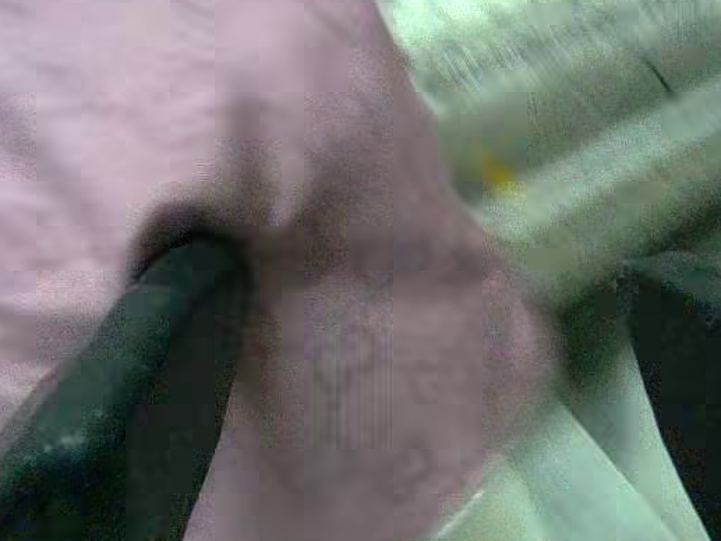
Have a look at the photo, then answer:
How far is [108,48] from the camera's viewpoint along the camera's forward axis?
0.09 metres

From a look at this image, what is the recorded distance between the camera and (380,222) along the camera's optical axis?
0.11 meters

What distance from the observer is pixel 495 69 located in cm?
19.2

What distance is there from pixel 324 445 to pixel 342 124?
0.07 meters

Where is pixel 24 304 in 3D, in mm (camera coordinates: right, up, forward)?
(-56, -6, 99)

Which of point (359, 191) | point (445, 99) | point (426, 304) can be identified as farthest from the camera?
point (445, 99)

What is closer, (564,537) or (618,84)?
(618,84)

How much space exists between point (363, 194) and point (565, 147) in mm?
153

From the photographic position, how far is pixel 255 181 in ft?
0.29

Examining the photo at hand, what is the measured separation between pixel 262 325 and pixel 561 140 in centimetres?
16.5

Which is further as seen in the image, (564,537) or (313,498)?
(564,537)

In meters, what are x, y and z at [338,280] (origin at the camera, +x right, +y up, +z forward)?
(-0.004, -0.002, 0.114)

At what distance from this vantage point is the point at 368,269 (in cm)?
11.6

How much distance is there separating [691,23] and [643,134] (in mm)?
50

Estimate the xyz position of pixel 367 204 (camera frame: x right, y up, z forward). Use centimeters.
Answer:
(0.1, 1.3, 10.8)

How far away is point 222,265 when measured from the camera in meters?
0.08

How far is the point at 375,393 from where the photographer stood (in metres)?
0.12

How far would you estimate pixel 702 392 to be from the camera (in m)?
0.08

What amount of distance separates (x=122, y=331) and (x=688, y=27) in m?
0.27

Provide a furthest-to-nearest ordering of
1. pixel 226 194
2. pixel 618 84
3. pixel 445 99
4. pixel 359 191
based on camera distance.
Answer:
pixel 618 84 → pixel 445 99 → pixel 359 191 → pixel 226 194

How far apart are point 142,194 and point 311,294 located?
3.9 cm

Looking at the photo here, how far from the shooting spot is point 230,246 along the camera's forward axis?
0.09 metres

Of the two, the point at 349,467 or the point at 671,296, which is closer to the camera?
the point at 671,296
